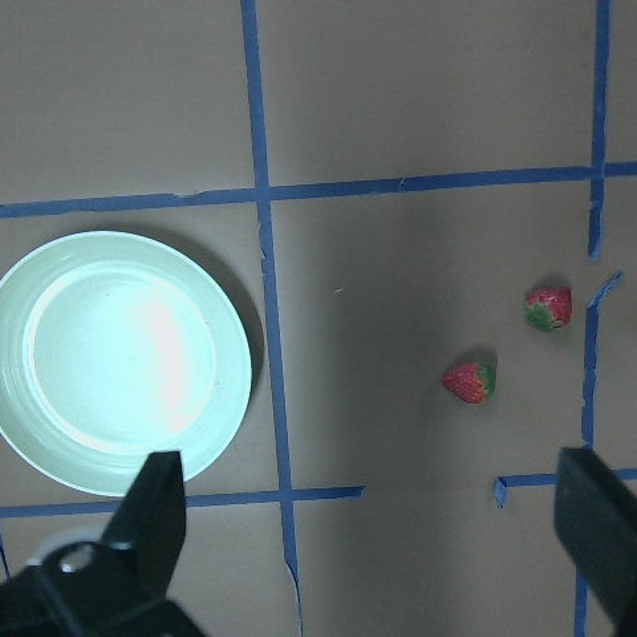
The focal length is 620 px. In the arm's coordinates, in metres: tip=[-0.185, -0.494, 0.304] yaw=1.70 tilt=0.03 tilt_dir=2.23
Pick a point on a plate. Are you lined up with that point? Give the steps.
Plate: pixel (114, 357)
Spot straight below the gripper: (339, 289)
Offset right in the image ≈ -0.170 m
Offset up in the image ≈ -0.048 m
Image right, in the arm's axes = (cos(yaw), sin(yaw)) = (cos(1.70), sin(1.70)) = (-0.129, 0.992)
Image up, in the arm's axes = (-sin(yaw), cos(yaw)) = (-0.992, -0.129)
Move = offset right · image right + offset up · image up = -0.170 · (-0.129, 0.992) + (-0.048) · (-0.992, -0.129) = (0.070, -0.162) m
Goal = tip + move = (-0.185, -0.494) + (0.070, -0.162) = (-0.115, -0.656) m
Length of the move = √(0.070² + (-0.162)²) = 0.176 m
Lined up (within 0.02 m)? 0.176 ≥ 0.02, so no
